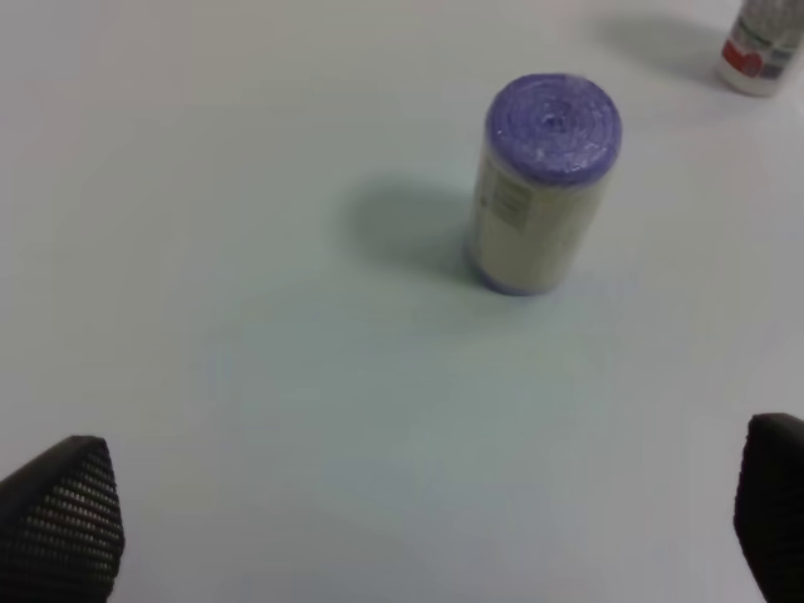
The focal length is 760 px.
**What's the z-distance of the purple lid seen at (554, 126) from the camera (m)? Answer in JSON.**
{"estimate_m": 0.352}

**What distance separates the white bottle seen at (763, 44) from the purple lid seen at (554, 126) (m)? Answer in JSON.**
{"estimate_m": 0.219}

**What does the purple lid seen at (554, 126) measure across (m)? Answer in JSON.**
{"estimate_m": 0.061}

